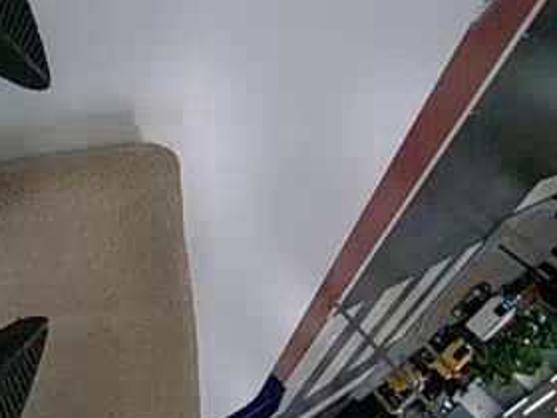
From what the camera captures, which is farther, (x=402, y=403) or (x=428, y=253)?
(x=402, y=403)

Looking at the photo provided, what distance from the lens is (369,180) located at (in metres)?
0.59

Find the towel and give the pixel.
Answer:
[100,243]

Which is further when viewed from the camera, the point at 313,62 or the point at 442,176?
the point at 442,176

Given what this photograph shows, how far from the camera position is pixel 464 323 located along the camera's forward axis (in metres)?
8.00

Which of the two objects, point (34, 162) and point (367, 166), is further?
point (367, 166)

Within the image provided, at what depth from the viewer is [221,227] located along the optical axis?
44.3cm

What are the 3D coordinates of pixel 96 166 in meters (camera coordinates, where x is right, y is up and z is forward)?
(-0.119, 0.028, 0.268)

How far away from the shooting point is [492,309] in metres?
7.72

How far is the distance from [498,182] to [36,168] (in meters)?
4.85

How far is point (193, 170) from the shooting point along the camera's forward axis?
358 mm

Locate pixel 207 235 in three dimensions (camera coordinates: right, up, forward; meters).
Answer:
(-0.073, -0.027, 0.436)

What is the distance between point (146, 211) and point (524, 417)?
11178 mm

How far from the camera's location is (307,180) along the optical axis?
0.49 metres

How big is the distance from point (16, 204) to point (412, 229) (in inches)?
148.50

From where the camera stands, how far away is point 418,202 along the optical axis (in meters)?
3.46

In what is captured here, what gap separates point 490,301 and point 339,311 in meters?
5.05

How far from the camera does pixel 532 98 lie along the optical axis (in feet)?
11.70
